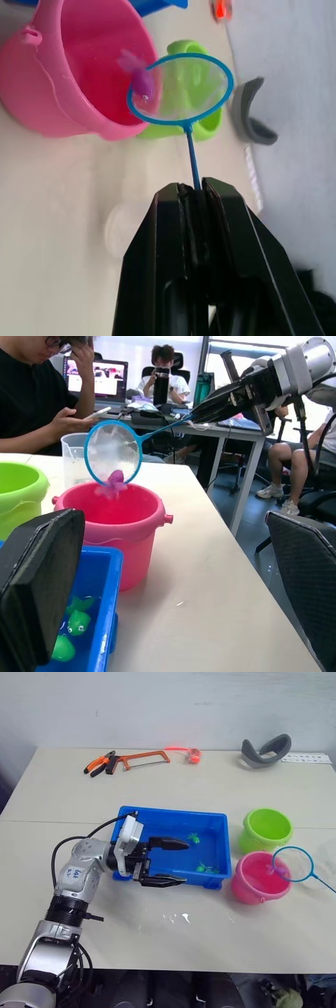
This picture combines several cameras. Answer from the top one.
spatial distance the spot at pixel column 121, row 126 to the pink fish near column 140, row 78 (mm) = 36
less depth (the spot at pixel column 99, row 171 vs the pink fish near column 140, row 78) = pink fish near column 140, row 78
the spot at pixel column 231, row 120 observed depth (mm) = 660
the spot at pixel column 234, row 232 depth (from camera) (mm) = 63
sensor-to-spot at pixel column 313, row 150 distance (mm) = 715
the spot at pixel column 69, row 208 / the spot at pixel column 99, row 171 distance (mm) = 55
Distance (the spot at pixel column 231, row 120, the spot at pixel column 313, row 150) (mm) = 252
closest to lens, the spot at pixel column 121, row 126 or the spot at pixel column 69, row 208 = spot at pixel column 121, row 126
